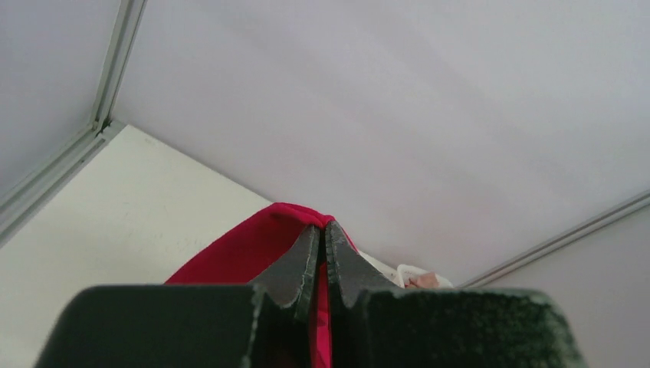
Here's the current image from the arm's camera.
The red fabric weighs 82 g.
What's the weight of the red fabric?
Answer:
The red fabric weighs 82 g.
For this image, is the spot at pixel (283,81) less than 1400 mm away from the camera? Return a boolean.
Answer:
true
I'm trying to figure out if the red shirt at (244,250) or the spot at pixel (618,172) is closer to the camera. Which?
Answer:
the red shirt at (244,250)
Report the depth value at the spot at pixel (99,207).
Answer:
approx. 658 mm
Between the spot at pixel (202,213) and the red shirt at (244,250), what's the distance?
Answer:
approx. 679 mm
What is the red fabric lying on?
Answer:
The red fabric is on the flat white surface.
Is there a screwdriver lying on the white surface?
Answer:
No, there's no screwdriver in view.
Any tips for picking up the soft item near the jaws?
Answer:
Pinch a raised fold of the fabric and lift slowly so it doesn't slip out or snag.
